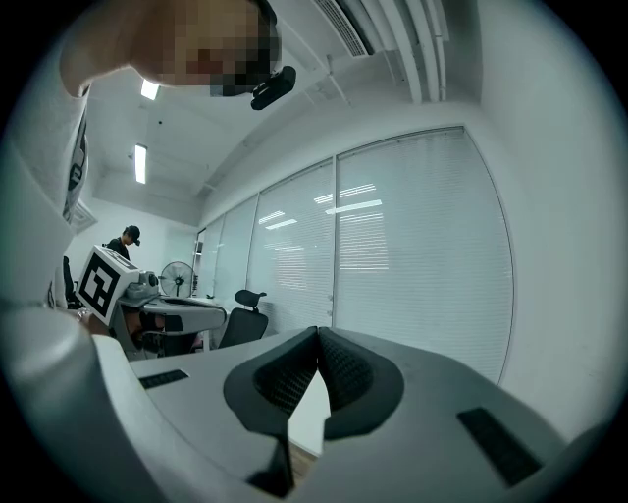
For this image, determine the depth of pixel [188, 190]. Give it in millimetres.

3245 millimetres.

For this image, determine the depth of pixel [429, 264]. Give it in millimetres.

729 millimetres.

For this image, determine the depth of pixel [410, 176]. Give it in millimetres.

855 millimetres.

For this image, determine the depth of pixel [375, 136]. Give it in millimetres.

1022 millimetres.

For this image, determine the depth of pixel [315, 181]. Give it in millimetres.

1331 millimetres.

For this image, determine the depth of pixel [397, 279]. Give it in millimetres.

817 millimetres.

